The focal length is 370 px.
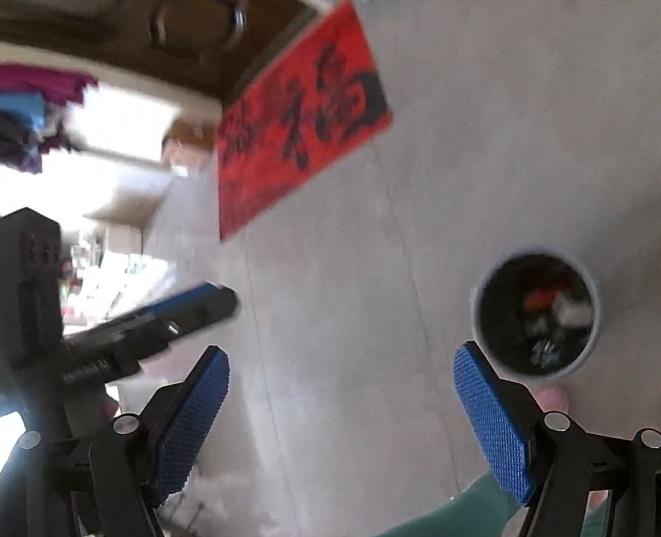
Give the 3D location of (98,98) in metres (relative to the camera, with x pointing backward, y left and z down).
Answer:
(-1.554, 1.285, -0.915)

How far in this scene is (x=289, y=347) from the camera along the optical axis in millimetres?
1366

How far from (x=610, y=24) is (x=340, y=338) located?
1.257m

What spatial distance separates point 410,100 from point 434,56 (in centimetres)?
16.7

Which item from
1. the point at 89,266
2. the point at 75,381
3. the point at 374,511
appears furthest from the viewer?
the point at 89,266

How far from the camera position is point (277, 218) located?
57.95 inches

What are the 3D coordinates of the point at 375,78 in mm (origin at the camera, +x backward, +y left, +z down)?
(-1138, -153, -657)

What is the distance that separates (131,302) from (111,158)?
1.519 m

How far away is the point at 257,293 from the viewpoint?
153.7 centimetres

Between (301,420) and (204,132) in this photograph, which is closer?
(301,420)

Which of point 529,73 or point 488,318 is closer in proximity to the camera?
point 488,318

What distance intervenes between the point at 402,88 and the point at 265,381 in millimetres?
1228

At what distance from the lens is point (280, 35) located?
1625 millimetres

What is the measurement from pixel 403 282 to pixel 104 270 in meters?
2.887

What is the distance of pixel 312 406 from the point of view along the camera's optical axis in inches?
49.36

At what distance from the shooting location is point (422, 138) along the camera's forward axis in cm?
99.9

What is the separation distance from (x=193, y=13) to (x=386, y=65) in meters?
1.074

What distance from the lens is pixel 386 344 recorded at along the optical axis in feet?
3.442

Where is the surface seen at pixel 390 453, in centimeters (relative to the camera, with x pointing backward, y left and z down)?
(-100.2, -17.7, 56.4)

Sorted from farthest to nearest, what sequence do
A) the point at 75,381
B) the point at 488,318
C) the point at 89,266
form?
the point at 89,266, the point at 488,318, the point at 75,381

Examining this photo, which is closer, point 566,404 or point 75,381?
point 75,381

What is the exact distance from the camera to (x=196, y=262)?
2.024 meters

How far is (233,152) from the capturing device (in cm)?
181.8
